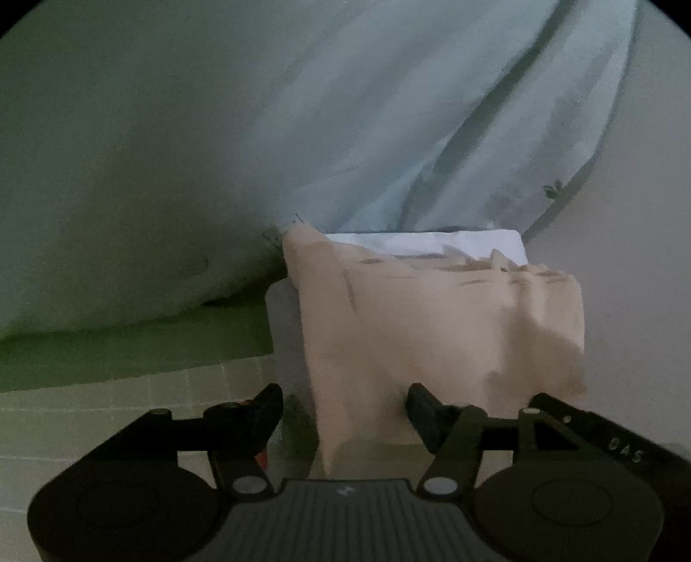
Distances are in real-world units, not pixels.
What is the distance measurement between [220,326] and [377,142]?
0.22 metres

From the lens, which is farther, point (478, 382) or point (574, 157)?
point (574, 157)

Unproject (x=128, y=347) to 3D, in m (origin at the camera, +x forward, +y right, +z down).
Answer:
(0.238, -0.198, 0.056)

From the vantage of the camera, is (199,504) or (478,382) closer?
(199,504)

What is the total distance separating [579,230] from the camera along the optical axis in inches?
9.42

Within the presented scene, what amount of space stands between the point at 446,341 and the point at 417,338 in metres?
0.02

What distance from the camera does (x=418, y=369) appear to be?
0.467 ft

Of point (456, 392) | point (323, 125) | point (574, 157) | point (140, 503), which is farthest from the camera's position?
point (574, 157)

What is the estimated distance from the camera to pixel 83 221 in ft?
0.46

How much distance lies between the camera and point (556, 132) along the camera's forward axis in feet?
0.68

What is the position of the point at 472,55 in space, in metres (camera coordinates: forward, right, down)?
(0.172, 0.088, -0.162)

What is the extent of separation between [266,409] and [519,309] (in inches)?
5.80

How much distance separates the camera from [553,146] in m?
0.22

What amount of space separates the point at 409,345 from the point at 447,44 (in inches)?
7.56

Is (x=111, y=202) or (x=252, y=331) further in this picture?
(x=252, y=331)

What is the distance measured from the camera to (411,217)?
0.928 ft

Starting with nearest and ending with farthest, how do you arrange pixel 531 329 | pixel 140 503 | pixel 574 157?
pixel 140 503, pixel 531 329, pixel 574 157

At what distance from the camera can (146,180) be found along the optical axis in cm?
14.9

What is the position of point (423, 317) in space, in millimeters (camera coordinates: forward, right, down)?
(154, 38, 18)

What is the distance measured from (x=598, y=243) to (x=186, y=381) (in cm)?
38.8

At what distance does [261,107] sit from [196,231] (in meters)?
0.09

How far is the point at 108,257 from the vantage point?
0.558 ft

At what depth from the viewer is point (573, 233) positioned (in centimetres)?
24.4
